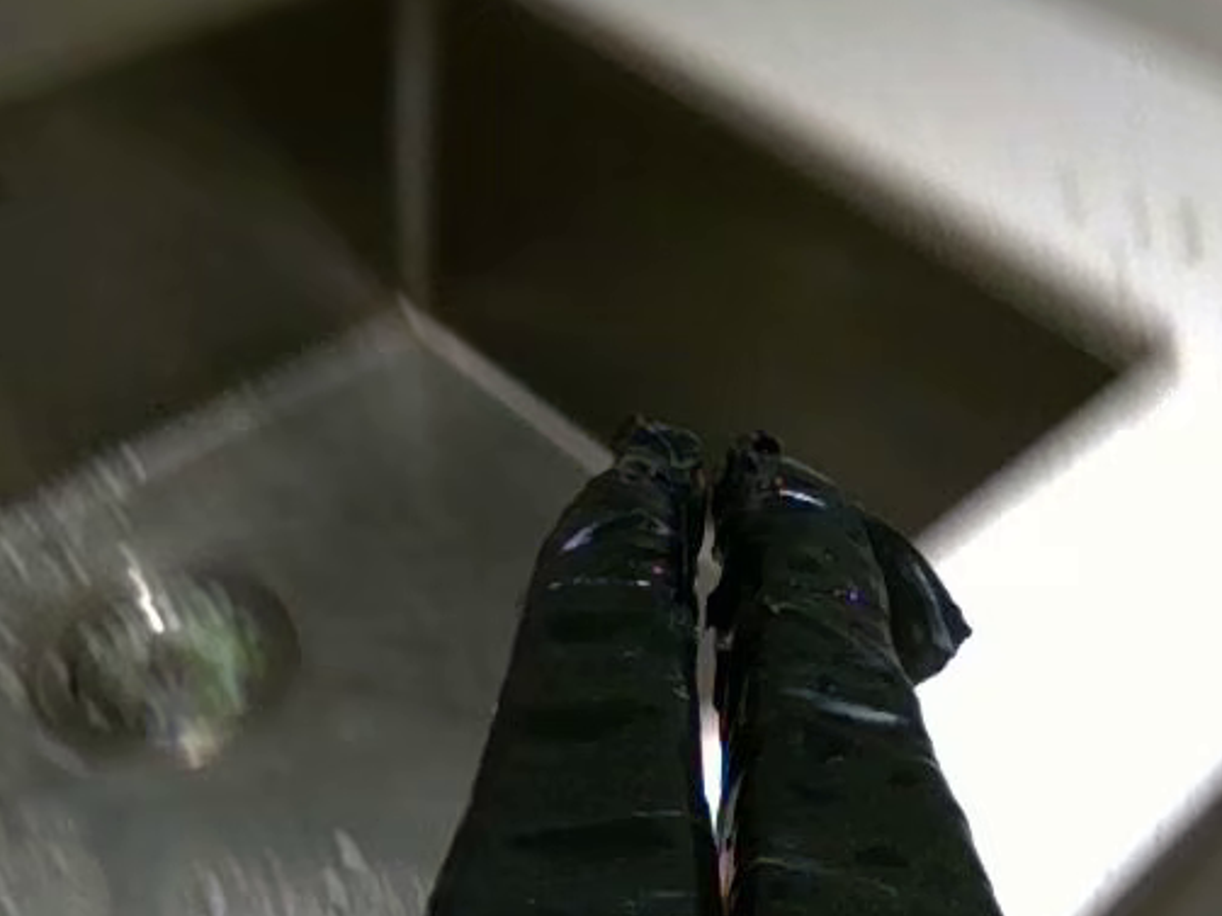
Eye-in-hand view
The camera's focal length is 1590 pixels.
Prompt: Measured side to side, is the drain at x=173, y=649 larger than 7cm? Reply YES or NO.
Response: YES

